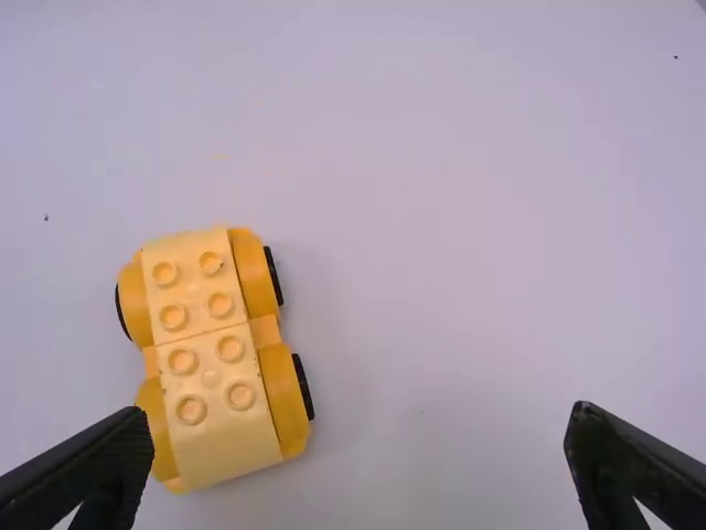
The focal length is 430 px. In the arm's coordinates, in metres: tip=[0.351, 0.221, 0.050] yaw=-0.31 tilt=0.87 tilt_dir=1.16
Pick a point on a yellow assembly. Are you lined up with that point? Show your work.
Yellow assembly: pixel (224, 398)
Where the gripper would land if lowered straight down: (332, 443)
Offset right in the image ≈ -0.037 m
Offset up in the image ≈ 0.012 m
Image right, in the arm's axes = (cos(yaw), sin(yaw)) = (cos(-0.31), sin(-0.31)) = (0.952, -0.305)
Image up, in the arm's axes = (-sin(yaw), cos(yaw)) = (0.305, 0.952)
Move = offset right · image right + offset up · image up = -0.037 · (0.952, -0.305) + 0.012 · (0.305, 0.952) = (-0.032, 0.023) m
Goal = tip + move = (0.351, 0.221) + (-0.032, 0.023) = (0.319, 0.244) m
Distance to move = √((-0.032)² + 0.023²) = 0.039 m
Lined up (within 0.02 m)? 0.039 ≥ 0.02, so no
